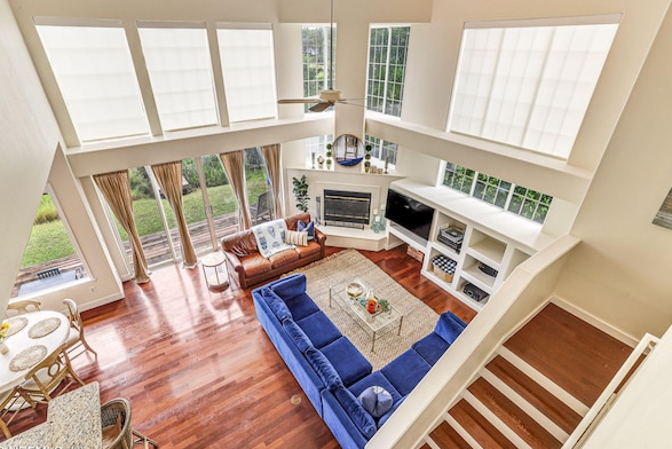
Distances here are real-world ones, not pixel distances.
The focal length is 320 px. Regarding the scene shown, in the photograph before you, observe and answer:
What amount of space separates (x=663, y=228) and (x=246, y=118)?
21.5 ft

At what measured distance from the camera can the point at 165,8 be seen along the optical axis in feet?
17.3

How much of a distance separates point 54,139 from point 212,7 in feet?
10.9

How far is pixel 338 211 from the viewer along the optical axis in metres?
7.89

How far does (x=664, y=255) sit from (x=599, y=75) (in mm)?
2487

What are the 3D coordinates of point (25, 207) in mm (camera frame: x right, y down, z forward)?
(-2660, -140, 2700)

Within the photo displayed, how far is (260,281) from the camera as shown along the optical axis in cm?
674

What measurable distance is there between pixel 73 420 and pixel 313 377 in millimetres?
2441

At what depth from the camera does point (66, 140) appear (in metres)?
5.34

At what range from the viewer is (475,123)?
5594 mm

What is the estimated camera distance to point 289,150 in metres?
7.61

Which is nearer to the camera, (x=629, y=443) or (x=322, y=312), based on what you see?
(x=629, y=443)

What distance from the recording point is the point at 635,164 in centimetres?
299

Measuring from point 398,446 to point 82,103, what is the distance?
21.9 feet

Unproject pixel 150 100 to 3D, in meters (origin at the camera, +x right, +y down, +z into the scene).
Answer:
(-3.31, -2.21, 5.71)

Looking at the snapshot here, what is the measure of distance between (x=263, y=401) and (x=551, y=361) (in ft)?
11.8

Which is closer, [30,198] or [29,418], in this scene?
[30,198]

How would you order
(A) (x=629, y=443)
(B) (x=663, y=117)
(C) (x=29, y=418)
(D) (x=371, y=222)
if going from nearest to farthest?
(A) (x=629, y=443) → (B) (x=663, y=117) → (C) (x=29, y=418) → (D) (x=371, y=222)

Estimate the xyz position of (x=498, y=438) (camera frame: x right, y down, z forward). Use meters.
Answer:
(1.42, 1.87, 2.83)

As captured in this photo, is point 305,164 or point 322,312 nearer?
point 322,312

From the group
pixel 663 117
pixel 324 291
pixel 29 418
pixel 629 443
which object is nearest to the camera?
pixel 629 443

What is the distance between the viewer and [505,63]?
16.4 feet

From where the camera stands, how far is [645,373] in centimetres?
159
